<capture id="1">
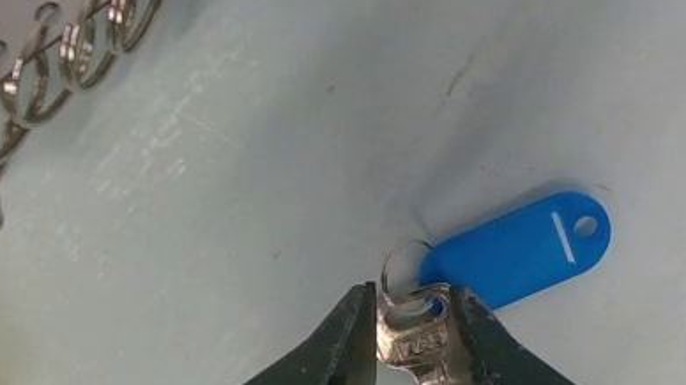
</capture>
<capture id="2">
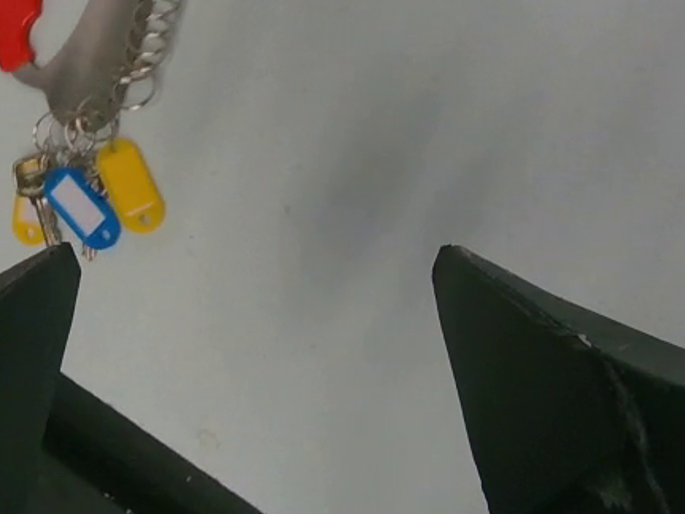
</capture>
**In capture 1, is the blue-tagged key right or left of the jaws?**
right

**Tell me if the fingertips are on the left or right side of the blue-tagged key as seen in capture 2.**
right

